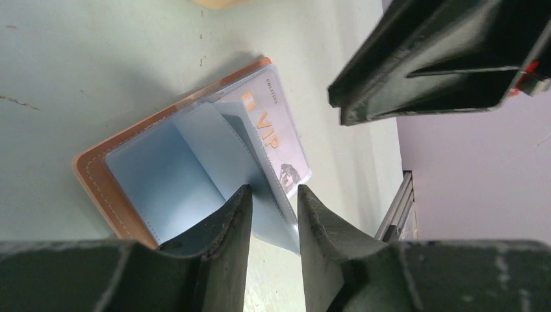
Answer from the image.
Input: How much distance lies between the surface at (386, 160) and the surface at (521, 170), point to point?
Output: 11.4 inches
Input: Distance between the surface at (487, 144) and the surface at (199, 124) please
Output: 24.9 inches
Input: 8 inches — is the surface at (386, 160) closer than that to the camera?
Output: no
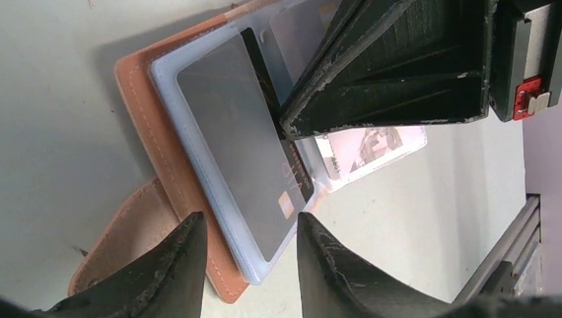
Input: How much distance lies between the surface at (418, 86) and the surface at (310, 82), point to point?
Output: 1.7 inches
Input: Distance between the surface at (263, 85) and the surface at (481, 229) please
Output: 14.2 inches
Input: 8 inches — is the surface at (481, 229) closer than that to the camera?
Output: no
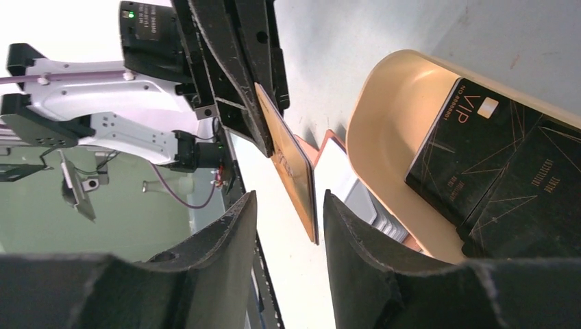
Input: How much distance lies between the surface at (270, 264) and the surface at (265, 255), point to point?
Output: 0.9 inches
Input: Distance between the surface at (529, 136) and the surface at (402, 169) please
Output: 3.8 inches
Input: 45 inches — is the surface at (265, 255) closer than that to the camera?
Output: yes
